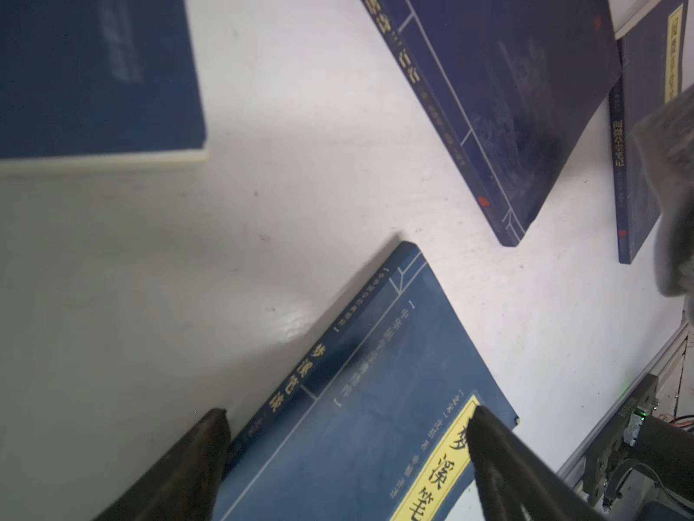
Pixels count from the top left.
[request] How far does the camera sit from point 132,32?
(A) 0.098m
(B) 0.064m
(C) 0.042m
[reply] B
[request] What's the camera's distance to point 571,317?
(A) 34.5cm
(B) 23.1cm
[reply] B
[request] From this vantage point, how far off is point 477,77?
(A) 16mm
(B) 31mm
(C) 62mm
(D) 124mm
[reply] D
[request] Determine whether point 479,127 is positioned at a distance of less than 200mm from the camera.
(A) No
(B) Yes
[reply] B
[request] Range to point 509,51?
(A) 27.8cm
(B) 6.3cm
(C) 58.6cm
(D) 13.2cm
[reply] D
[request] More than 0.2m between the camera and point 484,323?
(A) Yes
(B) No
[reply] B
